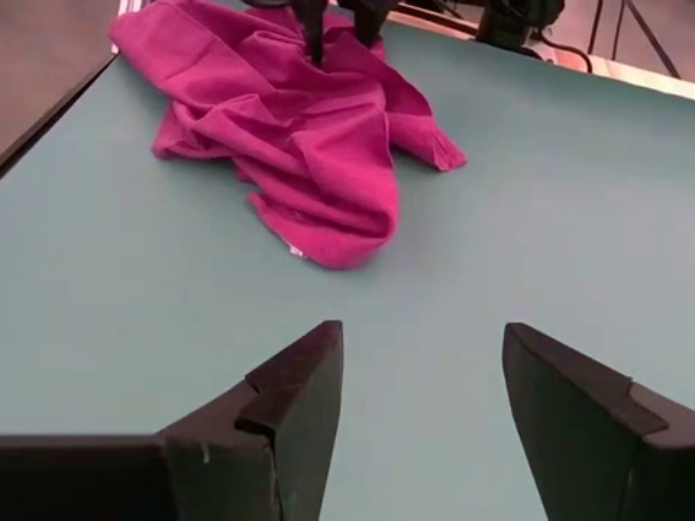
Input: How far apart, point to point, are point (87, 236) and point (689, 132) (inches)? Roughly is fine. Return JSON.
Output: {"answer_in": 25}
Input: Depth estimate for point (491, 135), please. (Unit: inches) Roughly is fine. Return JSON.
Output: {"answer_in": 18}
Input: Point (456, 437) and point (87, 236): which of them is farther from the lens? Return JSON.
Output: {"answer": "point (87, 236)"}
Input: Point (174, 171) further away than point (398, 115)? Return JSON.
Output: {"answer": false}
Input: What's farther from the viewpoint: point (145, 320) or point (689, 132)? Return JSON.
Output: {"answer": "point (689, 132)"}
